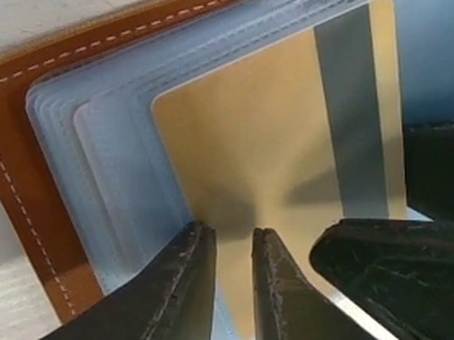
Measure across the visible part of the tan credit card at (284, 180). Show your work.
Actual size ≈ 5.2 cm
Opposite edges: (199, 219), (401, 127)
Size in the image = sqrt((401 - 199)^2 + (219 - 127)^2) = 222 px
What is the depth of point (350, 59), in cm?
14.0
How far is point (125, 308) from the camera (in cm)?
9.3
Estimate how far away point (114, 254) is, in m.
0.142
